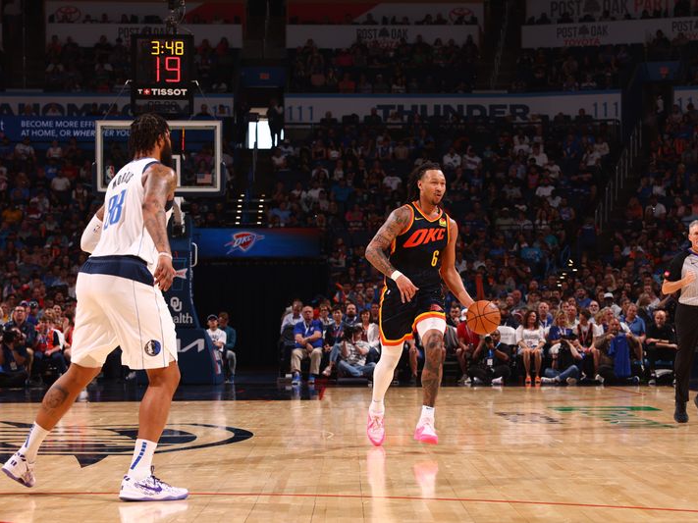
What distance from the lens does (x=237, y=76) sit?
28.9 meters

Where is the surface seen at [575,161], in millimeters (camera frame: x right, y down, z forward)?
(6007, -2653, 26065)

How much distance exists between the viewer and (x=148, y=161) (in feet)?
19.4

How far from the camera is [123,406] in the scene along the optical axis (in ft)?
40.7

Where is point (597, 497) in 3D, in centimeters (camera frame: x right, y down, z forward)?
(145, 138, 573)

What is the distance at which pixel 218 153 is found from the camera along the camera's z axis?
15653 mm

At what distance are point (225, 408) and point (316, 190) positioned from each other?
12.7 meters

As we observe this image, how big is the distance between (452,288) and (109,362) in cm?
1119

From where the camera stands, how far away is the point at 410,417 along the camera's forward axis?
431 inches

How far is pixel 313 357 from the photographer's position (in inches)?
704

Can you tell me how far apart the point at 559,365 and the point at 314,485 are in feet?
38.9

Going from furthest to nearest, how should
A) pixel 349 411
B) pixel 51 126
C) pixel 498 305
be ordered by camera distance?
1. pixel 51 126
2. pixel 498 305
3. pixel 349 411

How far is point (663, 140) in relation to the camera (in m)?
26.1

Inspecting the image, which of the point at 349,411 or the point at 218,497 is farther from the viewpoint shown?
the point at 349,411

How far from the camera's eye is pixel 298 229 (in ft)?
71.7

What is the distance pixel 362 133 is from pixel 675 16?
418 inches

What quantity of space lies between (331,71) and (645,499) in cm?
2483

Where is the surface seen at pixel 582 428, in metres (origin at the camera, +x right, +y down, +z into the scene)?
(2.31, 1.65, 9.74)

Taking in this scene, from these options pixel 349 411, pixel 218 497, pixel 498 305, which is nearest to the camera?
pixel 218 497

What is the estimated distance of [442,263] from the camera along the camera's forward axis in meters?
8.75

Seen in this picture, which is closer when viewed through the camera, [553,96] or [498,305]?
[498,305]

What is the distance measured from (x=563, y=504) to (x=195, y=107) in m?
23.1

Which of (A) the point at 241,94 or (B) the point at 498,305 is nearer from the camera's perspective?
(B) the point at 498,305
